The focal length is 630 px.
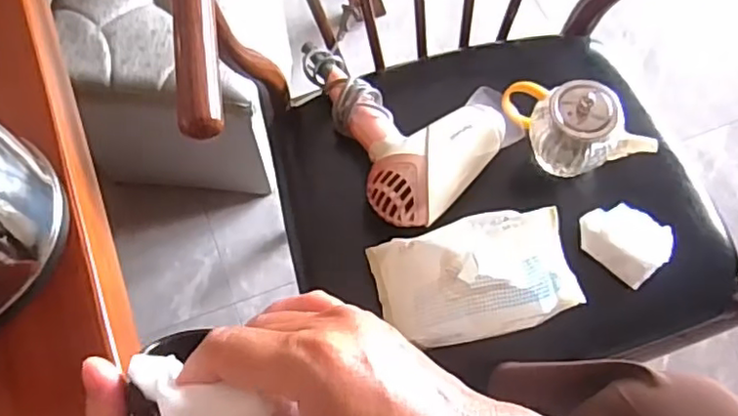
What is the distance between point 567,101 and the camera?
609 mm

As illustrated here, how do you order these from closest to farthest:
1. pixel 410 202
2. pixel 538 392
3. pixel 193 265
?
pixel 538 392 < pixel 410 202 < pixel 193 265

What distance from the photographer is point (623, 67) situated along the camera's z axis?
1.314 metres

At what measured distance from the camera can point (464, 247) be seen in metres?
0.582

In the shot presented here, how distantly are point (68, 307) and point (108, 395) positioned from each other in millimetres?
122

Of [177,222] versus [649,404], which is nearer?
[649,404]

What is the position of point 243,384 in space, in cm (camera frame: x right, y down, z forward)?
(-4.7, 6.6, 23.7)

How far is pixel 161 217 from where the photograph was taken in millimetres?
1148

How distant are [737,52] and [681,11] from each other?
142 mm

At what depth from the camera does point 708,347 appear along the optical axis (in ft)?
3.518

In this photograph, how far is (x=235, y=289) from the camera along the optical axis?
1.085 m

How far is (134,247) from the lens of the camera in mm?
1105

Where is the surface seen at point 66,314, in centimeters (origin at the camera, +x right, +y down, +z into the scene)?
(-17.5, 6.2, 36.3)

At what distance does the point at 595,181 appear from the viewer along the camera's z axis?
2.332 ft

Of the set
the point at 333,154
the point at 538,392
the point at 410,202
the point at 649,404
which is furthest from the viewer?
the point at 333,154

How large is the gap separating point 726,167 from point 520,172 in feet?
2.167

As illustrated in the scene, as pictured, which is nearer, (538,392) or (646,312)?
(538,392)

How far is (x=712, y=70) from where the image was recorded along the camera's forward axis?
128.3 cm

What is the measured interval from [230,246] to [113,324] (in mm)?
760

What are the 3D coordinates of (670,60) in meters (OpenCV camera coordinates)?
(0.625, -0.307, 1.304)

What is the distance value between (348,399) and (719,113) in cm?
129.0

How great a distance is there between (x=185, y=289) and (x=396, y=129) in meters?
0.591

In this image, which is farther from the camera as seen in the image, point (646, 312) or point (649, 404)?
point (646, 312)
